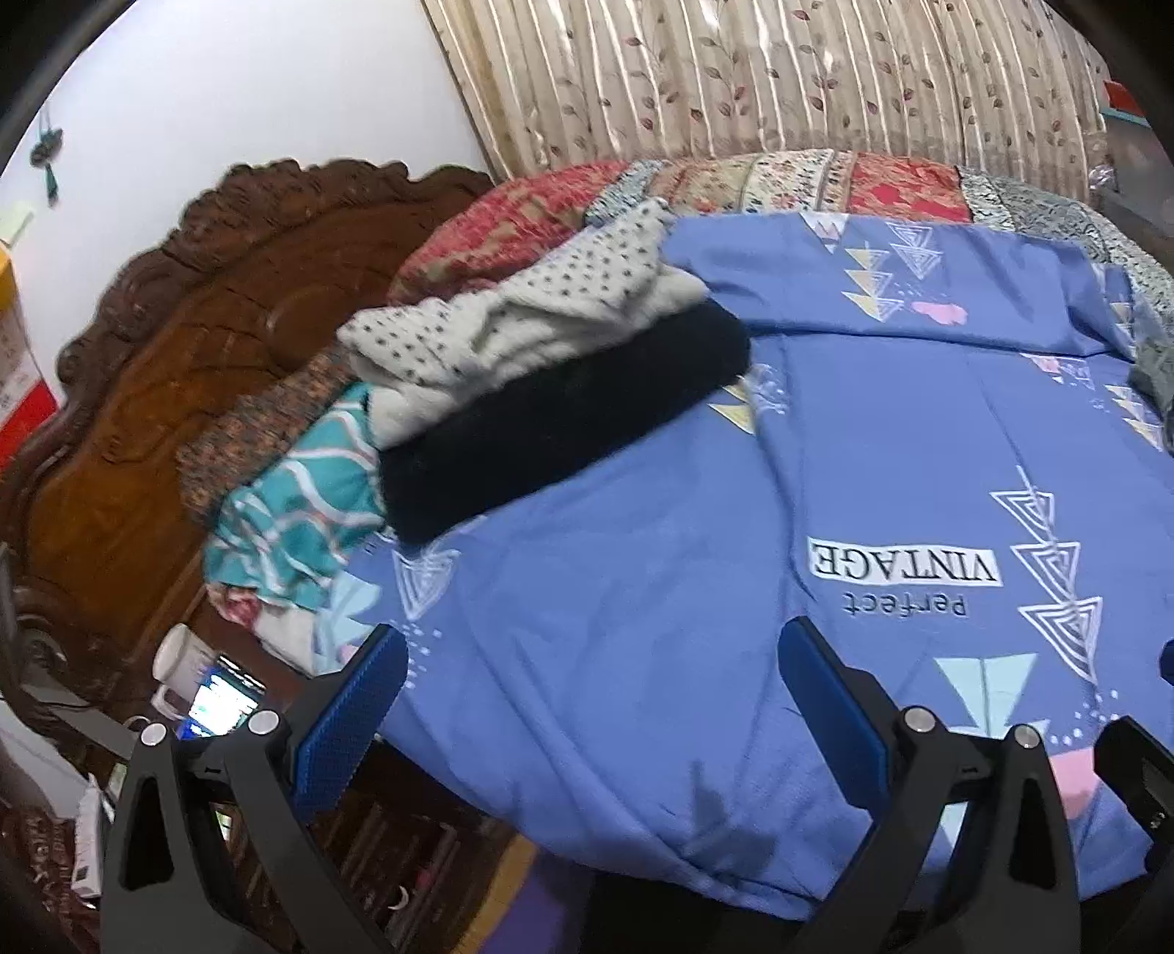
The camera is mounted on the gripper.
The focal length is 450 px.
distance camera to the speckled cloth at (238, 448): 533 millimetres
the black garment at (560, 419) width (real): 116 millimetres
